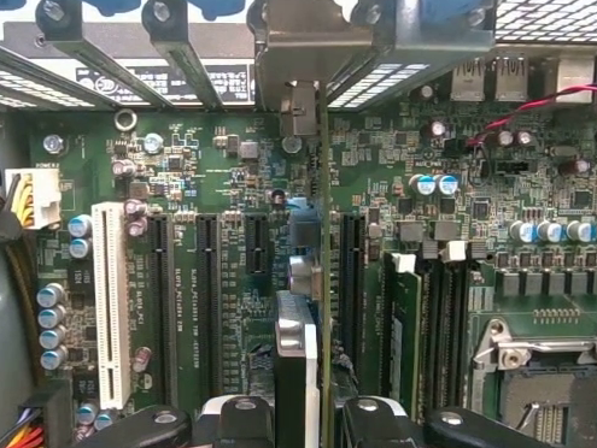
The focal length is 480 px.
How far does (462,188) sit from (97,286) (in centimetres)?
16.0

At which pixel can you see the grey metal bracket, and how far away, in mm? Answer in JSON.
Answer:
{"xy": [296, 41], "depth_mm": 93}

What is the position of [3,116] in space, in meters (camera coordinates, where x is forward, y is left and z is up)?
(0.183, 0.118, 0.043)

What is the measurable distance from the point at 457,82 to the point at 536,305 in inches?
4.22

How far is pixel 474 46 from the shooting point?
9.6cm

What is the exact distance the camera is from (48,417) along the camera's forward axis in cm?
18.5

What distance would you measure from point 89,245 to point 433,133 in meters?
0.150

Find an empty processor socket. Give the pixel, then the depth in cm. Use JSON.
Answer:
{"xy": [546, 389], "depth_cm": 22.3}

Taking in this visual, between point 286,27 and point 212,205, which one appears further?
point 212,205

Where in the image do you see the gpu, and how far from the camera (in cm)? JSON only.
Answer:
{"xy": [298, 373], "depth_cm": 12.6}

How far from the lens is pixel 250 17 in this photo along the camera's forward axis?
0.092 metres

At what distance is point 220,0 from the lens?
0.084 metres

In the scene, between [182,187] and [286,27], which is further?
[182,187]

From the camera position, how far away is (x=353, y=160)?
205mm

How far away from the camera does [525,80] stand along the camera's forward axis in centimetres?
19.2

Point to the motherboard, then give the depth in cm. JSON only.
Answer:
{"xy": [192, 157], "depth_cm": 20.0}

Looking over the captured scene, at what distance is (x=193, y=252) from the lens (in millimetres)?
204

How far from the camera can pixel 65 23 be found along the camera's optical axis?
3.48 inches

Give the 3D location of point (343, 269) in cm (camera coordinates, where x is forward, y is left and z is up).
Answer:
(20.6, -1.9, -1.9)
